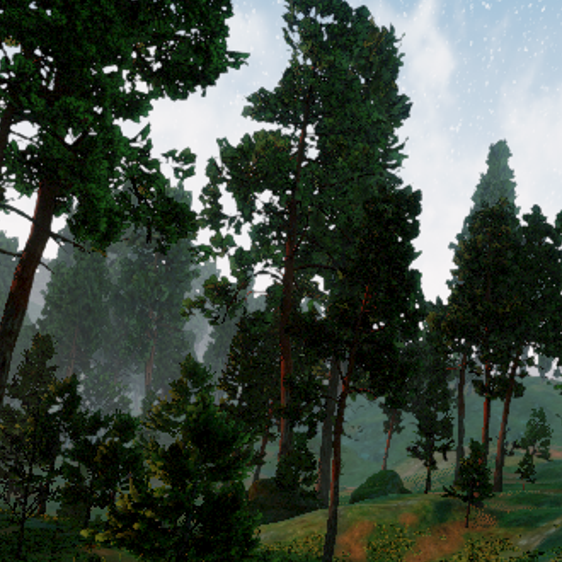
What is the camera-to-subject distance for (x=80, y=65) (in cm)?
2576

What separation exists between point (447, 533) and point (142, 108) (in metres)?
31.5

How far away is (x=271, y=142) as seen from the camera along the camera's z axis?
185ft

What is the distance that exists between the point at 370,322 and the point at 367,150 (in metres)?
30.3

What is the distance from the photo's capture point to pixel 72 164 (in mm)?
25613

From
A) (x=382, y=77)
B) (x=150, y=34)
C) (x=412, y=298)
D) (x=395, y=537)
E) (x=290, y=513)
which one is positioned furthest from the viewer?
(x=382, y=77)

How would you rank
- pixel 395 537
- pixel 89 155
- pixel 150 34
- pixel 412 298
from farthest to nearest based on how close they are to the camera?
pixel 395 537 → pixel 412 298 → pixel 150 34 → pixel 89 155

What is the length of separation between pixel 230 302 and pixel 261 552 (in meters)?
26.9

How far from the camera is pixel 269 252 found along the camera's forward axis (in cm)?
5650

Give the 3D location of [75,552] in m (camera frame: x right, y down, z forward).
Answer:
(-8.82, 11.94, 23.72)

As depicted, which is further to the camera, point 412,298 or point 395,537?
point 395,537

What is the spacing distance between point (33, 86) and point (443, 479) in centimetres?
6646

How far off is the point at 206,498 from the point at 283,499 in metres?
39.4

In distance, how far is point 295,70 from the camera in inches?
2704

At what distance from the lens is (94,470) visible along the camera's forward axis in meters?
29.2

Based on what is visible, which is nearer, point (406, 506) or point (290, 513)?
point (406, 506)

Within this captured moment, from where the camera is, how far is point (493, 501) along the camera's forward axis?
41.3 metres

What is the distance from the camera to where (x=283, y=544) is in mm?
35568

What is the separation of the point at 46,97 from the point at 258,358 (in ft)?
139

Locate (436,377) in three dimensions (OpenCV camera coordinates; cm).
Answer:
(1933, 1188, 6393)

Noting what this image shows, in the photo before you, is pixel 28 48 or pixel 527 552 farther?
pixel 527 552

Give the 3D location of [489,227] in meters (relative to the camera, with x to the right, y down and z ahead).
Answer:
(16.85, -4.17, 42.65)

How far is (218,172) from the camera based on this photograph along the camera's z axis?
57.9 metres
